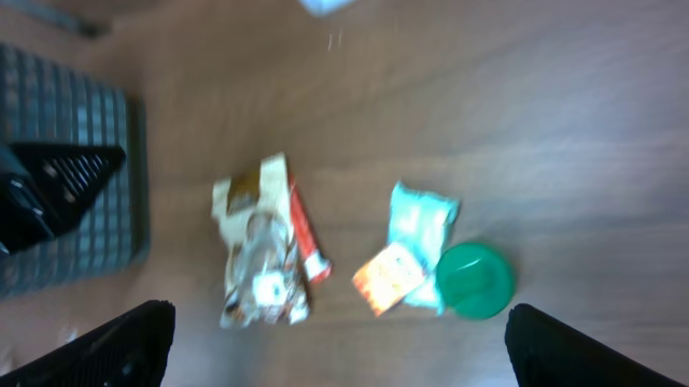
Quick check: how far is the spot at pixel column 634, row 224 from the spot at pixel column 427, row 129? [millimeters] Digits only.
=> 215
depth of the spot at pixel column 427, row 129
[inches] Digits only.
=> 16
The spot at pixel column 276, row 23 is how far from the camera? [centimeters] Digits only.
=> 54
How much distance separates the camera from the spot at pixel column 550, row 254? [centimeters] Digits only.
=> 34
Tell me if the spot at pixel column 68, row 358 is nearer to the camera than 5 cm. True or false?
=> False
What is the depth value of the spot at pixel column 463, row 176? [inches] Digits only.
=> 15
